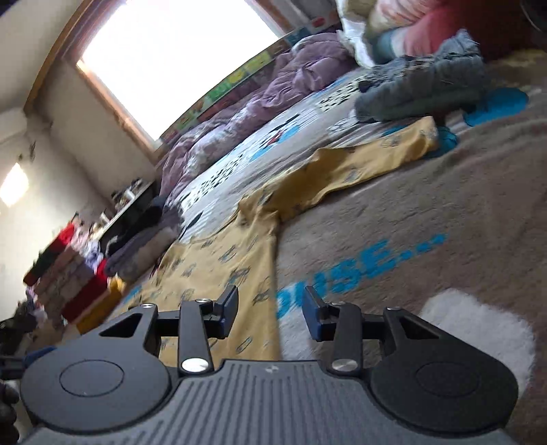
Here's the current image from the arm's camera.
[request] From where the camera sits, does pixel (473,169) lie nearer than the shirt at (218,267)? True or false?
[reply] True.
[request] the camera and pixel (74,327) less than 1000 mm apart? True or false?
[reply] True.
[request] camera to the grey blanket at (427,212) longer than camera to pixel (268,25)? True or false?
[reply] False.
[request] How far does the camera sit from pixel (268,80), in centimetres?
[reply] 155.4 cm.
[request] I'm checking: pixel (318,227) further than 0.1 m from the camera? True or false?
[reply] True.
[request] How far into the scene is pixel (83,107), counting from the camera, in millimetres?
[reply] 1684 mm.
